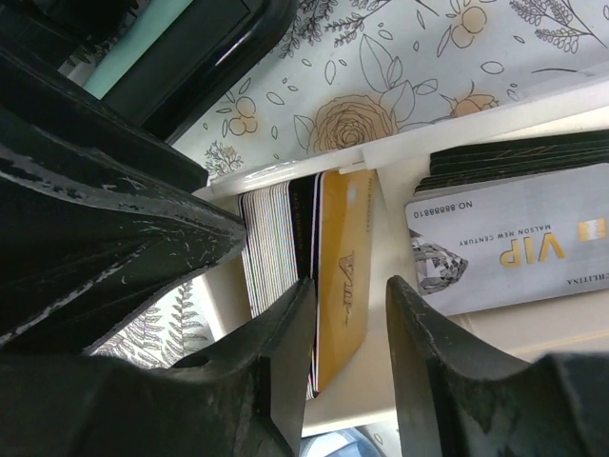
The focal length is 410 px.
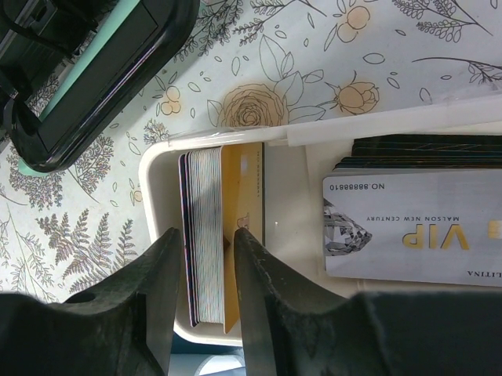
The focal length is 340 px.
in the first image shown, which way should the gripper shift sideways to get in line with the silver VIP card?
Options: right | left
right
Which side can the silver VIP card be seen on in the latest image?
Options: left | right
right
